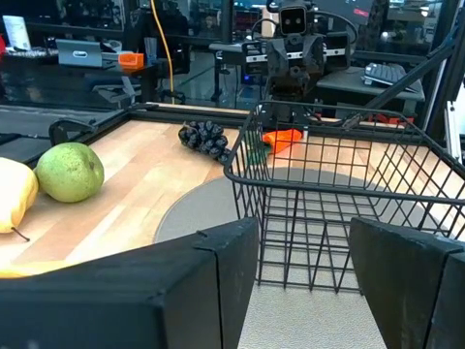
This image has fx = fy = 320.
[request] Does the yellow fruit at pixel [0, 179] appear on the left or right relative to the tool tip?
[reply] Left.
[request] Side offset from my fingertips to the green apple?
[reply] Left 28cm.
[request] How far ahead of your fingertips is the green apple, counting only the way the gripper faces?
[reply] 29cm.
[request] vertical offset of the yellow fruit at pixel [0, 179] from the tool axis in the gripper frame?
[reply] Down 7cm.
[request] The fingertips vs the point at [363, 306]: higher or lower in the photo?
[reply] Higher.
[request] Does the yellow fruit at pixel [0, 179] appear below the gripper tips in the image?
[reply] No.
